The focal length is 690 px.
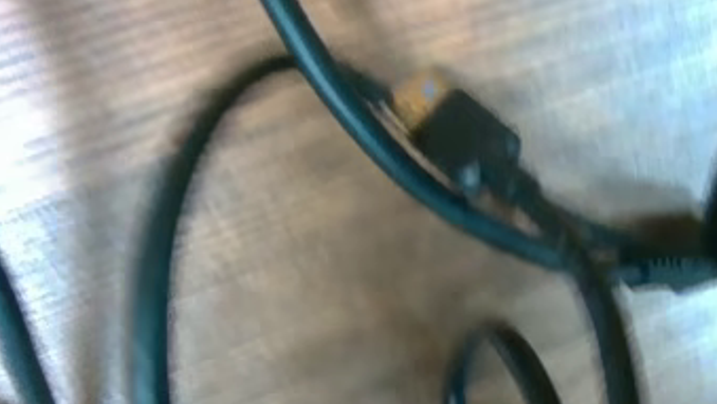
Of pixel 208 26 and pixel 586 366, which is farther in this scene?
pixel 586 366

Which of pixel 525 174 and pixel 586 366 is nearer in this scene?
pixel 525 174

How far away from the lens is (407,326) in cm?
16.4

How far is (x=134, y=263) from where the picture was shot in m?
0.152

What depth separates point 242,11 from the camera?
0.147 m

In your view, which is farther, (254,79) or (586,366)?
(586,366)

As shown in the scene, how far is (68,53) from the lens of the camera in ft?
0.470

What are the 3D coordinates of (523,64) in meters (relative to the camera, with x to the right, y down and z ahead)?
(0.038, -0.032, 0.157)

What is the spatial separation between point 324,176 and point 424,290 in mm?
36

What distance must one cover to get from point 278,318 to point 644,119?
10.1 cm

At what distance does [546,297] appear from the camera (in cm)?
16.9

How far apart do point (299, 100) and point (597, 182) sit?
2.93 inches

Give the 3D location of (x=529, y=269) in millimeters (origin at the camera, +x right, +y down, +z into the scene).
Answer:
(43, 17, 167)

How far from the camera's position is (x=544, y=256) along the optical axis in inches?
6.36

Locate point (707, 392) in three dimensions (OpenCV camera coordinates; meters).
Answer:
(0.101, 0.055, 0.183)

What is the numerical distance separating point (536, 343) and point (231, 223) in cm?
8.1

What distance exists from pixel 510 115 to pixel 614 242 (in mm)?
43

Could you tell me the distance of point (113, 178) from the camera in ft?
0.487

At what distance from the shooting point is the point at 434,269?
0.163 m

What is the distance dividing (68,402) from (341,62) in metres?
0.094

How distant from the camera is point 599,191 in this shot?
0.166 m
